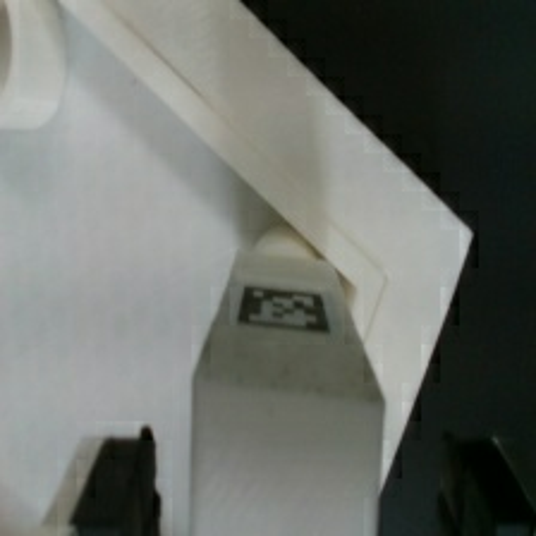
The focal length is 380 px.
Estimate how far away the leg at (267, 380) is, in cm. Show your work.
Real span ≈ 3.0 cm
Opposite edges: (197, 380), (374, 380)
Apparent span = 374 − 197 = 177 px
Distance = focal length × real span ÷ apparent span = 380 × 3.0 ÷ 177 = 6.4 cm
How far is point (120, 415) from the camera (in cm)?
16.1
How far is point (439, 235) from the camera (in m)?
0.123
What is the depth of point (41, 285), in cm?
15.7
